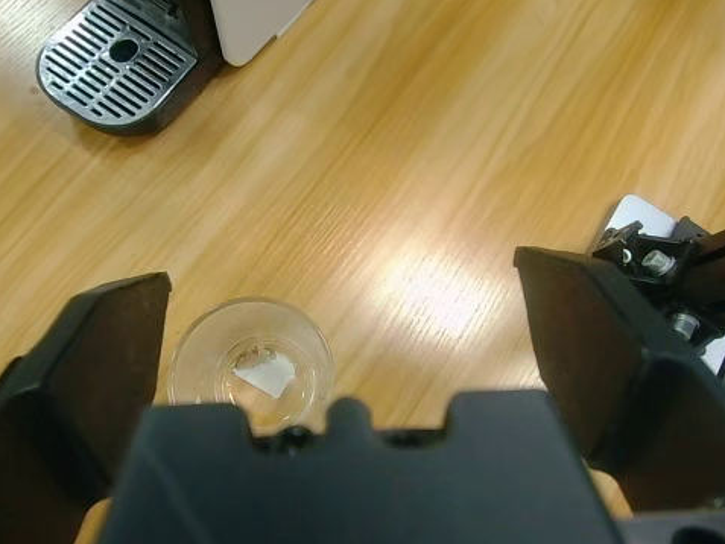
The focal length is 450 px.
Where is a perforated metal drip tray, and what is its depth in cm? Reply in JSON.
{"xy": [110, 66], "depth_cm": 28.3}
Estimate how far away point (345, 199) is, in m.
0.31
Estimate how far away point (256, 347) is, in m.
0.28
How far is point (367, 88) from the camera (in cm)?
32.7
